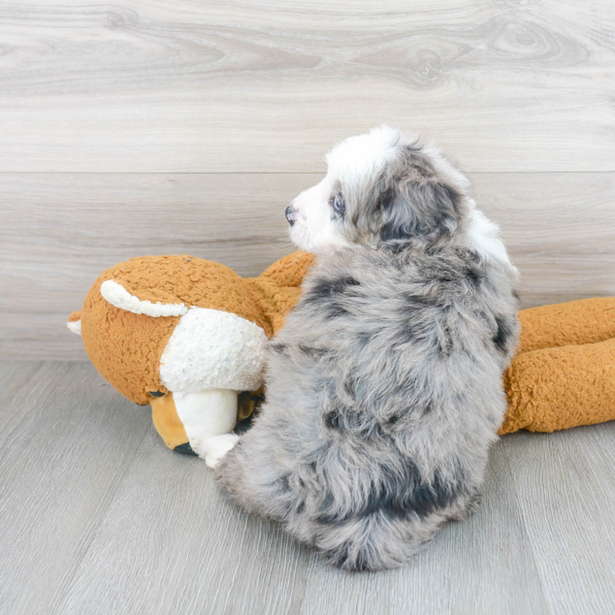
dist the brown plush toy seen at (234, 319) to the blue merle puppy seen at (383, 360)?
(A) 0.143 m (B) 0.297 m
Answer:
A
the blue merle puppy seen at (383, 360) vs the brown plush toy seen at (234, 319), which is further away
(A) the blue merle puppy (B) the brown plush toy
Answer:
B
